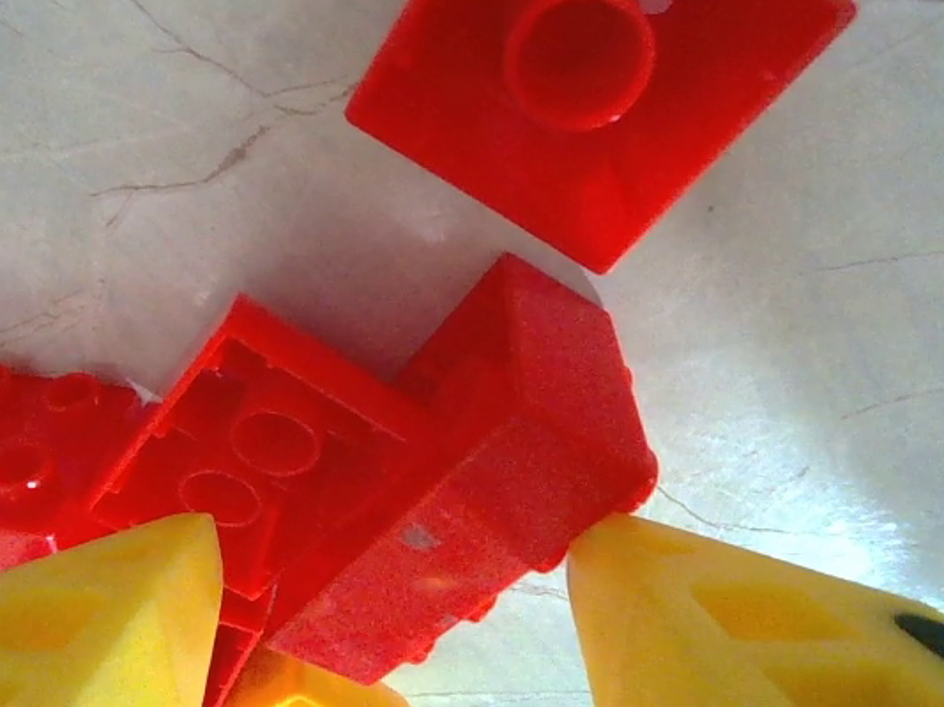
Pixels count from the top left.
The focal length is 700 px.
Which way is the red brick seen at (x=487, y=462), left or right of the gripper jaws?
Right
